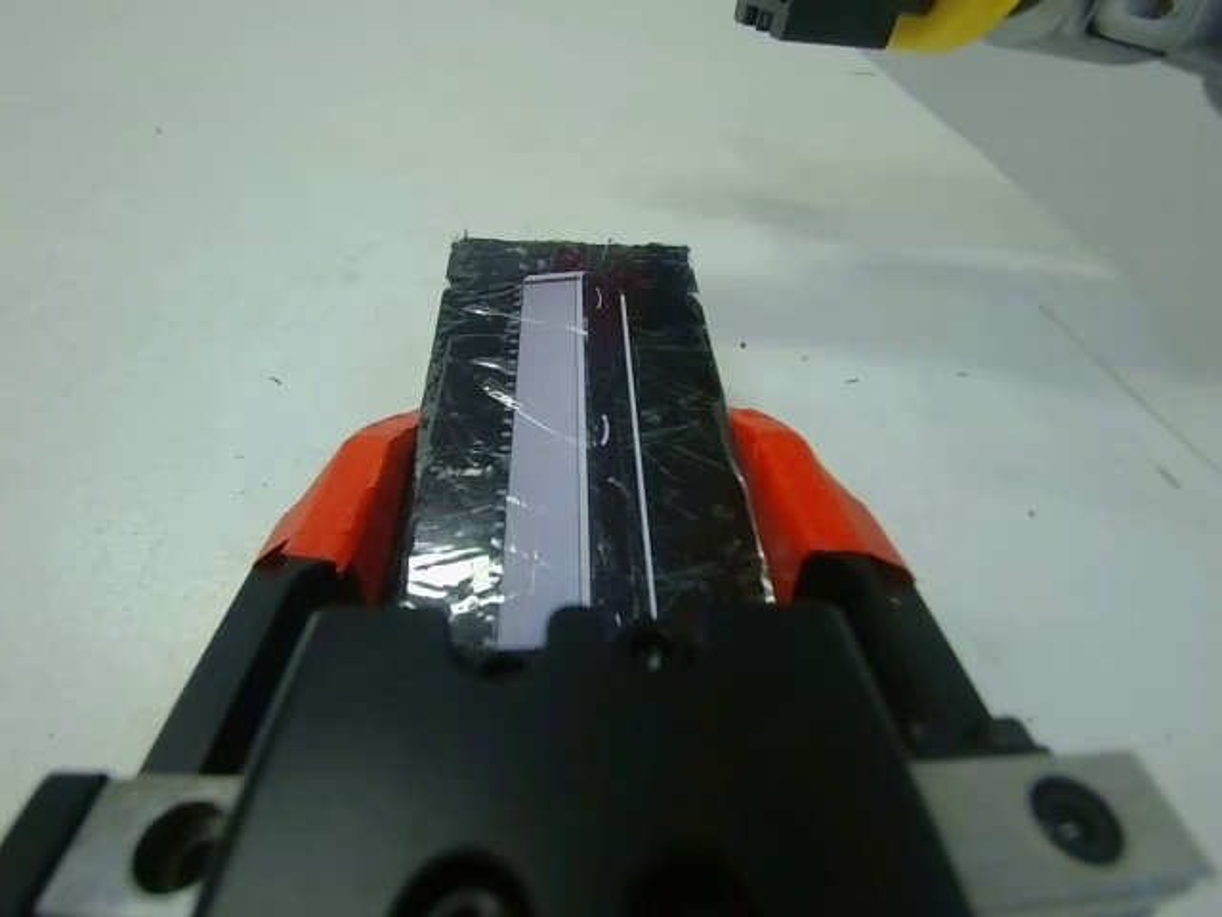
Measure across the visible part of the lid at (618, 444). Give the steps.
Actual size ≈ 5.8 cm
Edges: (417, 444), (730, 444)
Size in pixels = 730 - 417 = 313 px
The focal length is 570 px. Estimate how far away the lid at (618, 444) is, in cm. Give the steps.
Distance from the camera = focal length × actual size / size in pixels = 570 × 5.8 / 313 = 10.6 cm
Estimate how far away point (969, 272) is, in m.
0.198
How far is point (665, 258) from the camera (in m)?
0.139
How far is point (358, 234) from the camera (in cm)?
17.8
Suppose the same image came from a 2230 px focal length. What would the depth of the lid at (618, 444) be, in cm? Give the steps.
Distance from the camera = focal length × actual size / size in pixels = 2230 × 5.8 / 313 = 41.3 cm
